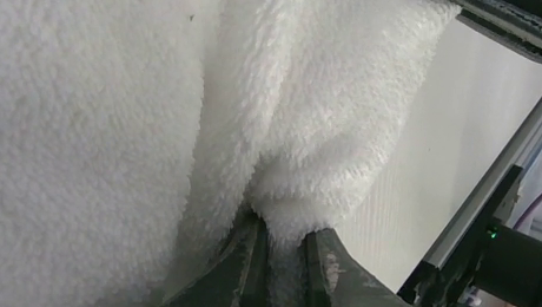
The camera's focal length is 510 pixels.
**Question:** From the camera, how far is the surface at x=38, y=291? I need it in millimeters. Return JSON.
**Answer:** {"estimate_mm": 104}

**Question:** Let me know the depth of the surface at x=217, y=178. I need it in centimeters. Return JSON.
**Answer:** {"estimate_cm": 12.6}

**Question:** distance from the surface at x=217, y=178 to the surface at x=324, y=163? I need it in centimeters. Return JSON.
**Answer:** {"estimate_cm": 3.1}

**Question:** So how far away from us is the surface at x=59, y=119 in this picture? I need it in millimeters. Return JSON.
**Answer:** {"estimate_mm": 96}

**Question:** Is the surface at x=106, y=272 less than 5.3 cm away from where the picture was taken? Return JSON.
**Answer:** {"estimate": false}

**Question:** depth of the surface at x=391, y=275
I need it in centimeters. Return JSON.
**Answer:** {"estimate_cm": 30.9}

